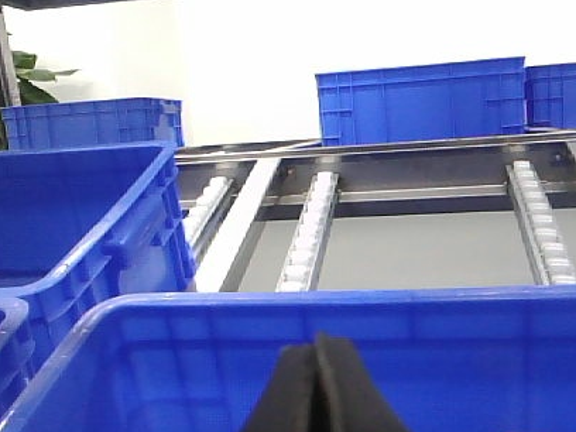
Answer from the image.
Depth reading at the surface at (528, 364)?
Answer: 441 millimetres.
please estimate depth for the surface at (503, 139)
Answer: 1097 millimetres.
i need the depth for the surface at (171, 174)
Answer: 751 millimetres.
Which is nearer to us in this shot, the surface at (86, 174) or the surface at (208, 332)?
Answer: The surface at (208, 332).
Tell me how far into the scene the surface at (170, 252) sits, measured from the camera.
Answer: 753 millimetres.
Find out if the surface at (342, 213) is farther than 2000 millimetres from the camera
Answer: Nope.
Can you estimate how far the surface at (170, 252) is from the surface at (503, 139)?
Answer: 603 millimetres.
